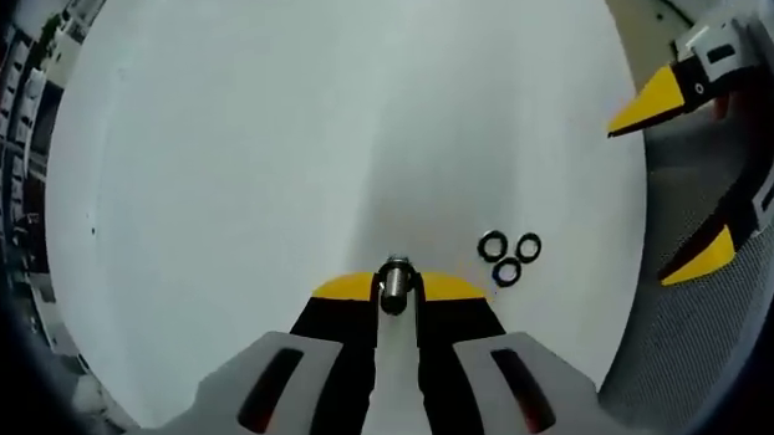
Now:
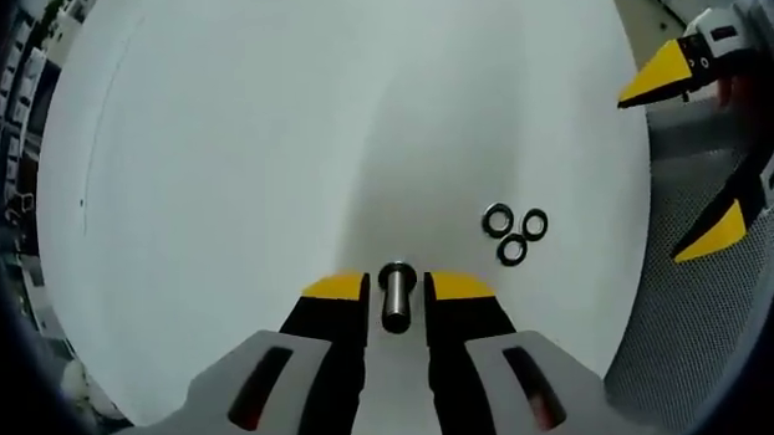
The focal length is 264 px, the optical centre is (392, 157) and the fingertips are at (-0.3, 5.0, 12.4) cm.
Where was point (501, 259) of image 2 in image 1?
[496, 280]
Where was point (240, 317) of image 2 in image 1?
[250, 323]
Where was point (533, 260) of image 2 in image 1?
[527, 279]
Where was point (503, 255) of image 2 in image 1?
[498, 277]
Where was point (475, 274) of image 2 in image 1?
[466, 277]
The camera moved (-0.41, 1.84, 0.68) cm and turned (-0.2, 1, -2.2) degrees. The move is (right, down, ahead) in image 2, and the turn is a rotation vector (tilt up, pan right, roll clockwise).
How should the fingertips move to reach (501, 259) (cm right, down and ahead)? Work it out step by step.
Match in image 1: (496, 280)
Lens distortion: too large to triangulate
Depth ≈ 13.3 cm
Right of the camera ≈ 6.2 cm
Down from the camera ≈ 5.8 cm
From the fingertips = (right, down, depth) − fingertips = (6.2, 5.8, 13.3) − (-0.3, 5.0, 12.4) = (6.5, 0.8, 0.9) cm
Between the fingers? no
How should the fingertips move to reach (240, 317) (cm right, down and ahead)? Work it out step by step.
Match in image 1: (250, 323)
Lens distortion: too large to triangulate
Depth ≈ 13.1 cm
Right of the camera ≈ -10.1 cm
Down from the camera ≈ 10.7 cm
From the fingertips = (right, down, depth) − fingertips = (-10.1, 10.7, 13.1) − (-0.3, 5.0, 12.4) = (-9.8, 5.7, 0.7) cm
Between the fingers? no
